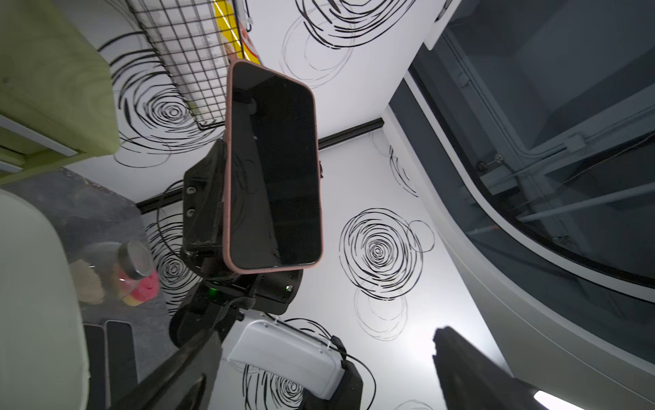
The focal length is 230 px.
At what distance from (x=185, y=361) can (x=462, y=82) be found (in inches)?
101.12

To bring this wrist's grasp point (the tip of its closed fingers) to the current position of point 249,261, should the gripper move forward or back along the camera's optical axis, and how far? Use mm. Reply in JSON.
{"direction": "forward", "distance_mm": 59}

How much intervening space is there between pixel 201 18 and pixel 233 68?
0.299 ft

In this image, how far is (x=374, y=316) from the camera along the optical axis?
0.776 metres

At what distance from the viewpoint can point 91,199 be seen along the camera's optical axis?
1.683 ft

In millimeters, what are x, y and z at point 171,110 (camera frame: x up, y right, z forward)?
(203, -347, 514)

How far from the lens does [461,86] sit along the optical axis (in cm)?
206.0

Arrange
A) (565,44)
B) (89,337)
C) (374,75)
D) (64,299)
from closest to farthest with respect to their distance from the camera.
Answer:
(64,299), (89,337), (374,75), (565,44)

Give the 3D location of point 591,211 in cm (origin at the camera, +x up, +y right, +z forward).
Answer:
(-2.5, 192.1, 165.0)

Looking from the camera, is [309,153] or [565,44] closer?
[309,153]

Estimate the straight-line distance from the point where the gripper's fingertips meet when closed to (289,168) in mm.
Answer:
120

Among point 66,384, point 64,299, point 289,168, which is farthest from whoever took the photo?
point 64,299

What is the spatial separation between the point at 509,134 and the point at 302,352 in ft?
7.409

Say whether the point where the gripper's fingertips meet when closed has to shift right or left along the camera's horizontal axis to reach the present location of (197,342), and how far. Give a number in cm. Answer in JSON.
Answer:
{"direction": "left", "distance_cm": 4.7}

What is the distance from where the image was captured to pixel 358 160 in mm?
917

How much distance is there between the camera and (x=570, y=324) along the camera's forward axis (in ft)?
5.301

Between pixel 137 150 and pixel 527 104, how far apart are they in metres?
2.594

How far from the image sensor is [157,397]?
0.064 m

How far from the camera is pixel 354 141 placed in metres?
0.937

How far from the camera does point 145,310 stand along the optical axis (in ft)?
1.779

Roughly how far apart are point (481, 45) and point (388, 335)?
2.388 m

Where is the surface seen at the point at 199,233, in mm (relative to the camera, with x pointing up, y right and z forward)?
(-20, -104, 188)

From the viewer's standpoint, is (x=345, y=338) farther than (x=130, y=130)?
Yes

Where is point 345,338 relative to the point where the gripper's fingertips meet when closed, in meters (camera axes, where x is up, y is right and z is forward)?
(-0.347, 0.066, 0.650)

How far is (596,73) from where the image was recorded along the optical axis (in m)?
1.556

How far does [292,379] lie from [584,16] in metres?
2.527

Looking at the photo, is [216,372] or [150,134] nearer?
[216,372]
